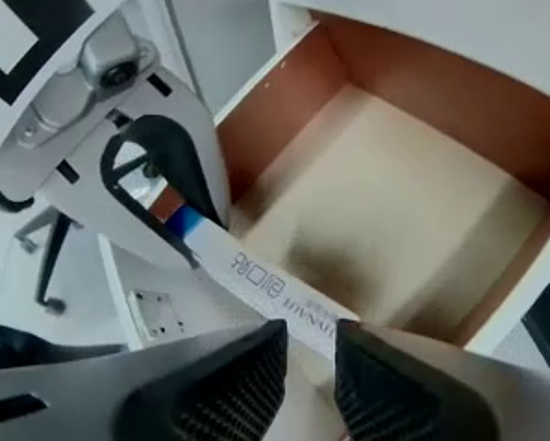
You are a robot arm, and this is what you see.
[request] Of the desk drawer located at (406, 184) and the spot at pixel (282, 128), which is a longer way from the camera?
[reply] The spot at pixel (282, 128).
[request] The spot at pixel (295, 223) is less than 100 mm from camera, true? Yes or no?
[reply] No.
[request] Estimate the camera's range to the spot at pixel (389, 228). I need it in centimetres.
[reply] ~25.1 cm.
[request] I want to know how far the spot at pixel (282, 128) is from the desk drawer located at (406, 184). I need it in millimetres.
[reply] ~153 mm.
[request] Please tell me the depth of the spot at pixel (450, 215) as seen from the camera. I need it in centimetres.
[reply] ~22.4 cm.
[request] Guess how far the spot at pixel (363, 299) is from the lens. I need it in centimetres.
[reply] ~25.2 cm.
